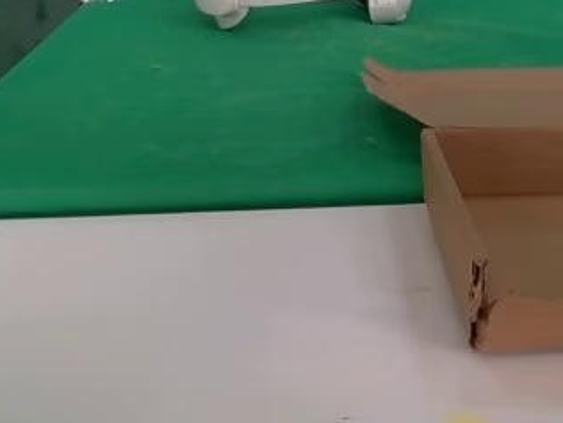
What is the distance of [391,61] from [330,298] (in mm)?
435

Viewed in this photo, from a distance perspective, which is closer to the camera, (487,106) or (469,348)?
(469,348)

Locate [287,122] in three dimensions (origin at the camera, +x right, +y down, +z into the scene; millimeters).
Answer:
(7, -85, 688)

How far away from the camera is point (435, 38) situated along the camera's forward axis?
86.3cm

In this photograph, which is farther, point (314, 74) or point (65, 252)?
point (314, 74)

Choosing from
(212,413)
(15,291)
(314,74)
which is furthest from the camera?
(314,74)

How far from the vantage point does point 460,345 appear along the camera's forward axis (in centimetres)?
39.6

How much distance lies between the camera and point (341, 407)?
1.194 ft

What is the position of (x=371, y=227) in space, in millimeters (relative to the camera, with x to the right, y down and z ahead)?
(67, 12, 518)

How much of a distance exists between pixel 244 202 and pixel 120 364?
0.203 m

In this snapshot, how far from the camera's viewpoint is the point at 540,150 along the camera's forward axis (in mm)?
514

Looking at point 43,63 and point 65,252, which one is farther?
point 43,63

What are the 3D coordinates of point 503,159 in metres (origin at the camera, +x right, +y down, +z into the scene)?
(0.167, -0.039, 0.519)

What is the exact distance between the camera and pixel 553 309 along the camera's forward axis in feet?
1.140

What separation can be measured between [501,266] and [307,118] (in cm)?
29.1

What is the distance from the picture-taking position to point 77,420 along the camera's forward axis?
374mm

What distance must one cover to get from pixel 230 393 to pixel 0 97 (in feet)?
1.738

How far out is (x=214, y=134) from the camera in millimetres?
677

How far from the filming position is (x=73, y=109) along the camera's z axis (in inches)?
29.40

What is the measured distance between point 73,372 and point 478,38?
2.130 feet

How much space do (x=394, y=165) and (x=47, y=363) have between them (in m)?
0.322

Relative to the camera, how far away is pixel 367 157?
24.08 inches

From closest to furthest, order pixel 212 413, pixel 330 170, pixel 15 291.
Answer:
1. pixel 212 413
2. pixel 15 291
3. pixel 330 170
